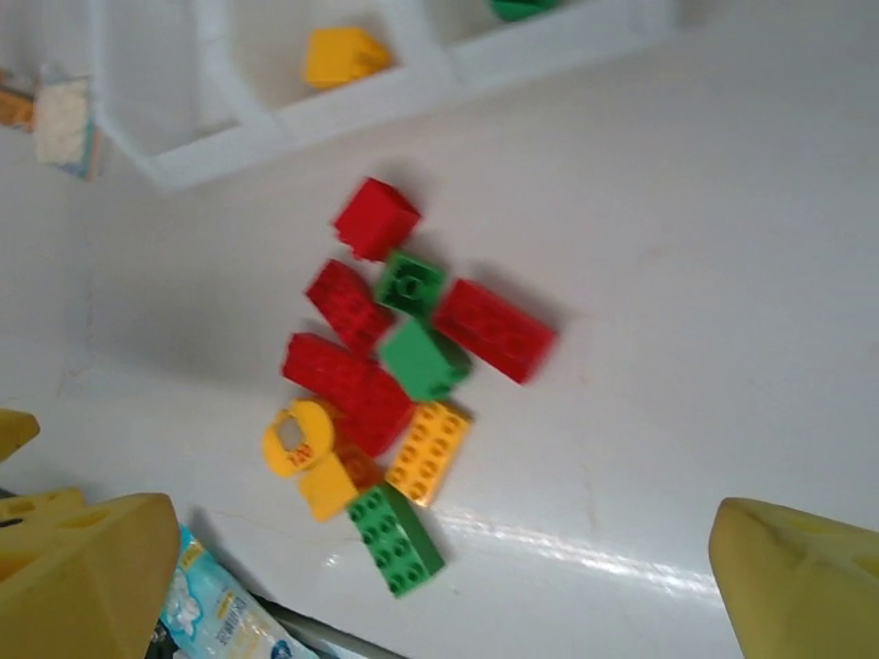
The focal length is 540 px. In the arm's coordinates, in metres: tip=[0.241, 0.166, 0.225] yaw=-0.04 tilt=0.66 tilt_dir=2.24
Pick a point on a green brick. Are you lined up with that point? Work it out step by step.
Green brick: at (409, 284)
Going straight down, the gripper lands at: (624, 400)
Error right in the image ~ -0.120 m
Error up in the image ~ 0.064 m
Image right, in the arm's axes = (cos(yaw), sin(yaw)) = (cos(-0.04), sin(-0.04)) = (0.999, -0.040)
Image up, in the arm's axes = (-sin(yaw), cos(yaw)) = (0.040, 0.999)
Move = error right * image right + error up * image up = -0.120 * (0.999, -0.040) + 0.064 * (0.040, 0.999) = (-0.117, 0.069) m
Target = tip + move = (0.241, 0.166) + (-0.117, 0.069) = (0.124, 0.235) m
Length of the move = sqrt((-0.117)**2 + 0.069**2) = 0.136 m
Lined up (within 0.02 m)? 0.136 >= 0.02, so no
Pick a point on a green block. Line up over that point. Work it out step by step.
Green block: at (407, 559)
Going straight down, the gripper lands at: (624, 400)
Error right in the image ~ -0.121 m
Error up in the image ~ -0.100 m
Image right, in the arm's axes = (cos(yaw), sin(yaw)) = (cos(-0.04), sin(-0.04)) = (0.999, -0.040)
Image up, in the arm's axes = (-sin(yaw), cos(yaw)) = (0.040, 0.999)
Move = error right * image right + error up * image up = -0.121 * (0.999, -0.040) + (-0.100) * (0.040, 0.999) = (-0.125, -0.095) m
Target = tip + move = (0.241, 0.166) + (-0.125, -0.095) = (0.116, 0.071) m
Length of the move = sqrt((-0.125)**2 + (-0.095)**2) = 0.157 m
Lined up to begin with (within 0.02 m)? 0.157 >= 0.02, so no
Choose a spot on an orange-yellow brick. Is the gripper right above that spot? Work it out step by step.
Orange-yellow brick: at (437, 429)
Going straight down, the gripper lands at: (624, 400)
Error right in the image ~ -0.105 m
Error up in the image ~ -0.022 m
Image right, in the arm's axes = (cos(yaw), sin(yaw)) = (cos(-0.04), sin(-0.04)) = (0.999, -0.040)
Image up, in the arm's axes = (-sin(yaw), cos(yaw)) = (0.040, 0.999)
Move = error right * image right + error up * image up = -0.105 * (0.999, -0.040) + (-0.022) * (0.040, 0.999) = (-0.106, -0.018) m
Target = tip + move = (0.241, 0.166) + (-0.106, -0.018) = (0.135, 0.148) m
Length of the move = sqrt((-0.106)**2 + (-0.018)**2) = 0.108 m
Lined up (within 0.02 m)? 0.108 >= 0.02, so no
